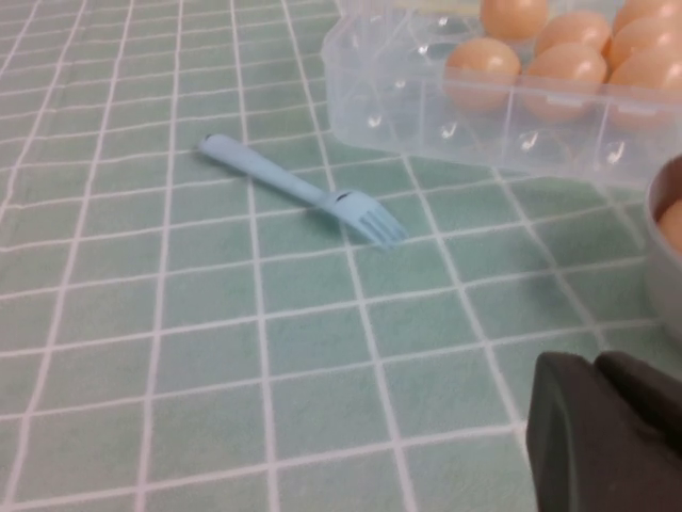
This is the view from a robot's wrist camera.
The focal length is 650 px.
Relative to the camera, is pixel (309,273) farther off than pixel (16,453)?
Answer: Yes.
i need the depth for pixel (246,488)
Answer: Approximately 9.4 in.
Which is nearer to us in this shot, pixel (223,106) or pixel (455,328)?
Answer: Pixel (455,328) is nearer the lens.
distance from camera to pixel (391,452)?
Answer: The depth is 9.6 in.
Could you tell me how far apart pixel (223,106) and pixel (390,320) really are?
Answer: That's roughly 9.4 in.
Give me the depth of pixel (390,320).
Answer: 11.6 in, roughly.
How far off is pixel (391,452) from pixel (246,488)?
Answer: Estimated: 2.2 in.
